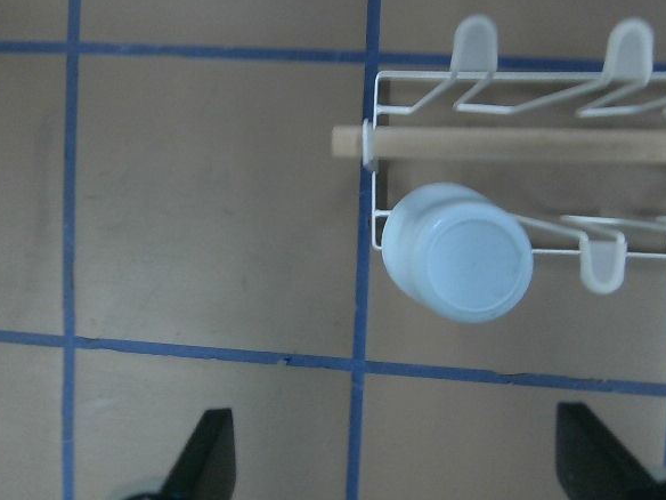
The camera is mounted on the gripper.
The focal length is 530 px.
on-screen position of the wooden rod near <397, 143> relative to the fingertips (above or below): Above.
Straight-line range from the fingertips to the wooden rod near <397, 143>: 4.6 inches.
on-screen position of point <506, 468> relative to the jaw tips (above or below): Below.
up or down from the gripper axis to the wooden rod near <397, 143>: Up.
